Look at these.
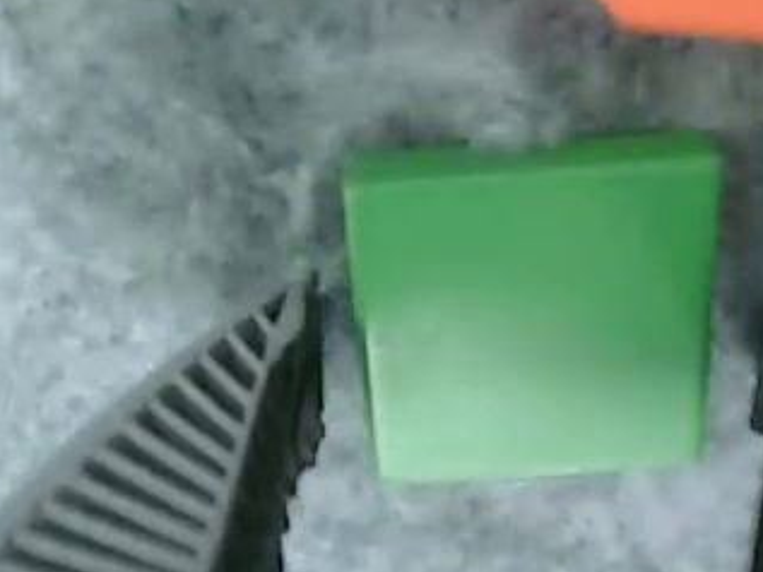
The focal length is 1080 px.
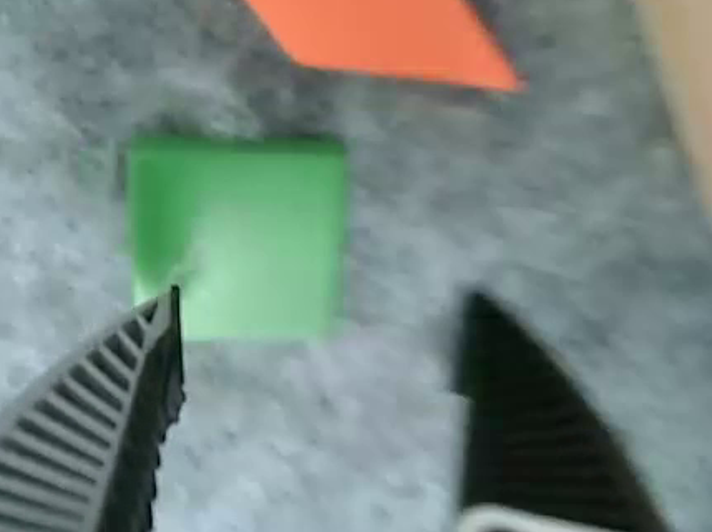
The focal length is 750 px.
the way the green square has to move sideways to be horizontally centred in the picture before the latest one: left.
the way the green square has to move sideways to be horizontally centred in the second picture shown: right.
